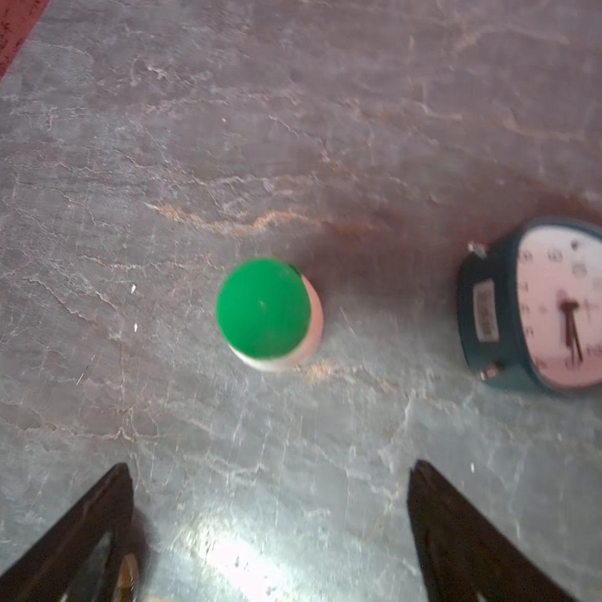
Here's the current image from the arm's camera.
Q1. To widen the gap between the green cap near (262, 297) and the round dial by moving only the round dial, should it be shoved right or left in the image?
A1. right

Q2. Spin the picture a full turn in its own plane. Which side of the green cap near (262, 297) is the round dial on then, right or left?
A2. right

